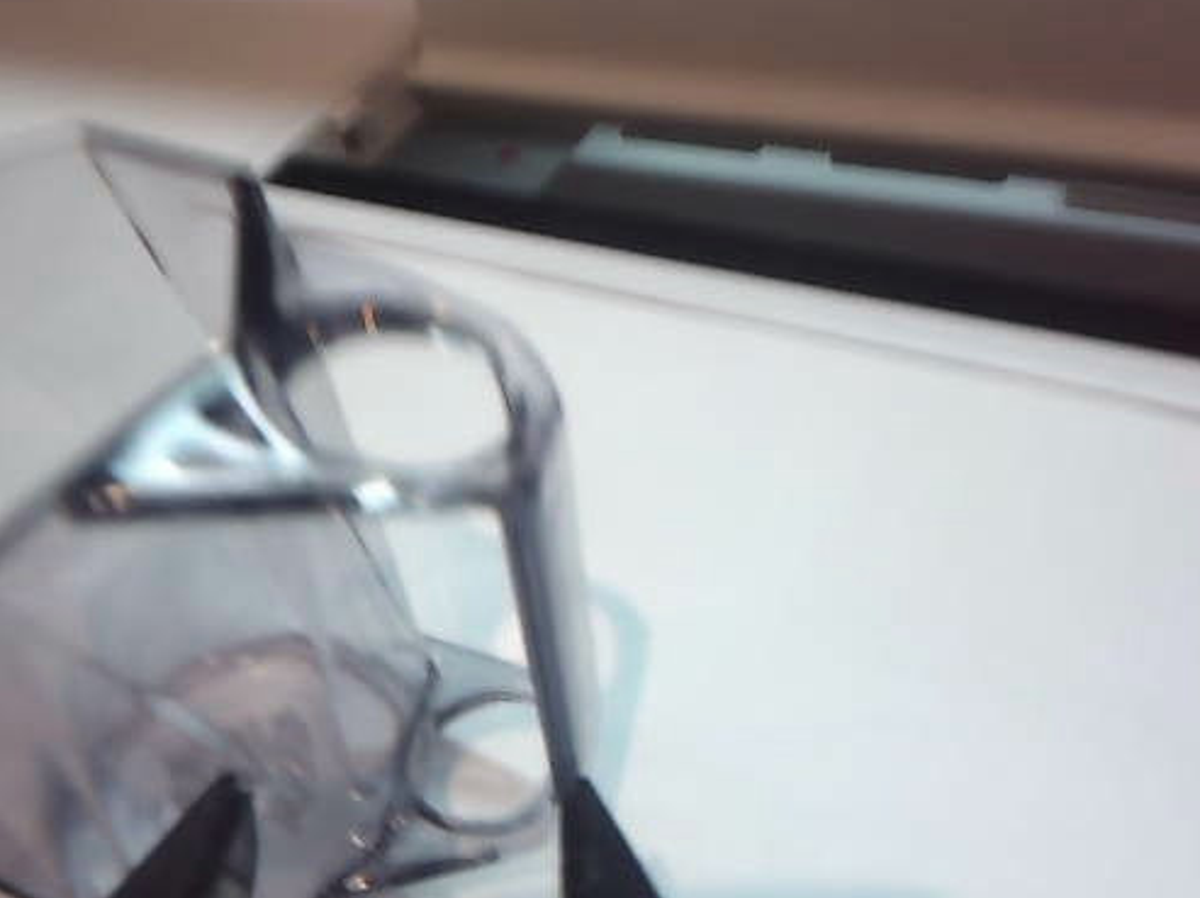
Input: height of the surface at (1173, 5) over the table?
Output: 2.6 cm
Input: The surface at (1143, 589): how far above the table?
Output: 0.0 cm
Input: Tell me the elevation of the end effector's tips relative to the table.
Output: 7.1 cm
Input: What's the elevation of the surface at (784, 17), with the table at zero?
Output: 1.6 cm
